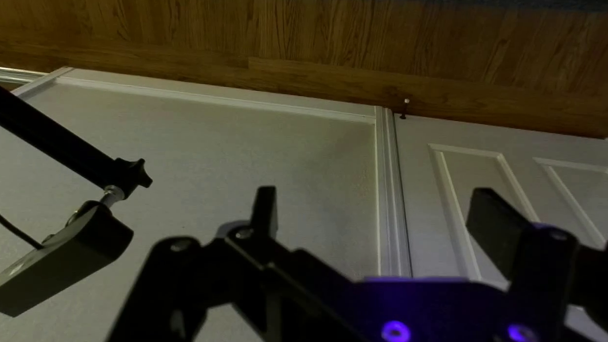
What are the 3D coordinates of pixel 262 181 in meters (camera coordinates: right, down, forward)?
(-0.116, 0.029, 1.002)

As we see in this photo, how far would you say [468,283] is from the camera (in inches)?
3.69

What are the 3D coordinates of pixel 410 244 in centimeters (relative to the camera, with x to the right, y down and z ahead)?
(25.0, 17.3, 83.8)

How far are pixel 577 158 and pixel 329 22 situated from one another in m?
0.989

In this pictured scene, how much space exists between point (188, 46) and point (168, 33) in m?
0.085

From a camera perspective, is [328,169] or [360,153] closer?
[328,169]

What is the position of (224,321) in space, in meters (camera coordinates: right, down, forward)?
(-0.145, 0.275, 0.655)

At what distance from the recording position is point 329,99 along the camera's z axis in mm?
1454

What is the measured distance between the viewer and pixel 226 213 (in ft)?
2.905

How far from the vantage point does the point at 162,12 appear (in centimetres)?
134.9

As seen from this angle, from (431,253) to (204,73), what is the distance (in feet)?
3.668

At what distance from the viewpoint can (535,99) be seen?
52.59 inches

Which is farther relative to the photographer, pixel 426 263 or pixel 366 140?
pixel 366 140

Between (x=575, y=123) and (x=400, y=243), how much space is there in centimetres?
103.9

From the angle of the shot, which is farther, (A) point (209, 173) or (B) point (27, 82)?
(B) point (27, 82)

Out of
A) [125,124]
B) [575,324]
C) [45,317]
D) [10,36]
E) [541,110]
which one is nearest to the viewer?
[45,317]

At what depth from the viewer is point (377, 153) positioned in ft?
3.742

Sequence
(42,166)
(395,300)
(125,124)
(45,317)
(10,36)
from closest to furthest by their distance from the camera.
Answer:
(395,300) → (45,317) → (42,166) → (125,124) → (10,36)

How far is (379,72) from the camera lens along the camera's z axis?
136.1cm

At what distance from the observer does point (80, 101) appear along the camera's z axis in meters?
1.321

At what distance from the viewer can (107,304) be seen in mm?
665

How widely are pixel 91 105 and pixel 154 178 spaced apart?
1.802ft

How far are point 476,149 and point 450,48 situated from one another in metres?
0.374
